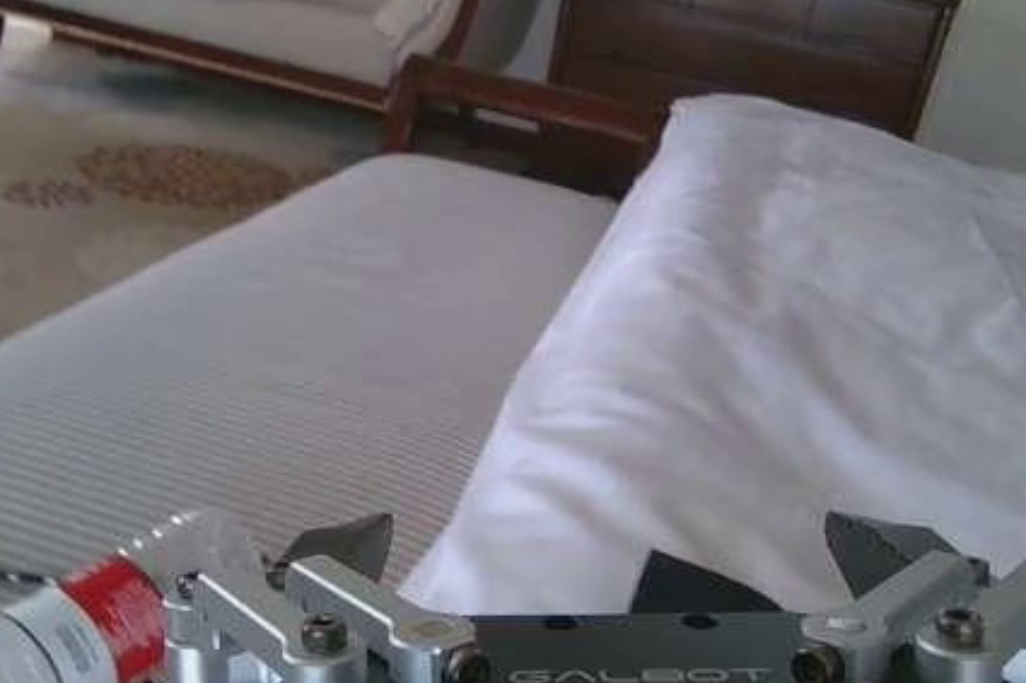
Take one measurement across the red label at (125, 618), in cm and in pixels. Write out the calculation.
Actual size ≈ 5.4 cm
Edges: (95, 568), (154, 665)
Size in pixels = √((154 - 95)² + (665 - 568)²) = 114 px
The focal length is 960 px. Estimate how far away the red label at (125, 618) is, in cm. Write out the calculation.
Distance = focal length × actual size / size in pixels = 960 × 5.4 / 114 = 45.5 cm
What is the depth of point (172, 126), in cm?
297.3
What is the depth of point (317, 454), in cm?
71.1
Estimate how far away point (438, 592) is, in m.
0.378
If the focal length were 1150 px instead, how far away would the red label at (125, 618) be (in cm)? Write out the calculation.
Distance = focal length × actual size / size in pixels = 1150 × 5.4 / 114 = 54.5 cm
